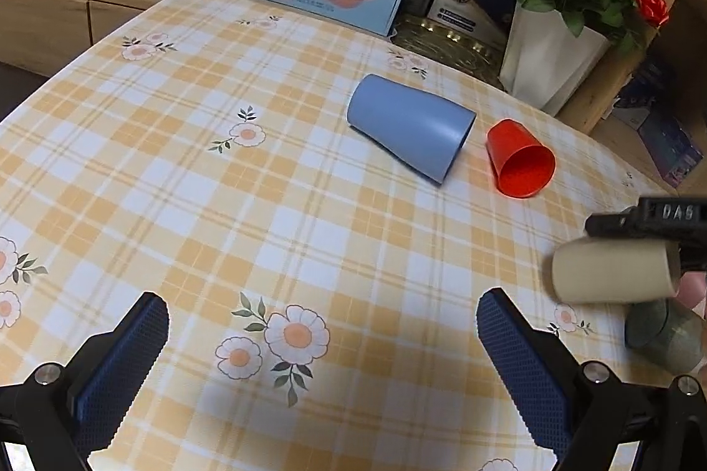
The range from the camera to the white vase at (x=546, y=62) is 49.6 centimetres.
To grasp the blue cup at (x=421, y=127), the gripper must open about 6.2 centimetres.
Along the camera's viewing axis, the blue cup at (x=421, y=127) is 31.4 centimetres out.
The z-distance from the camera to the red cup at (x=522, y=164) is 38.3 centimetres.
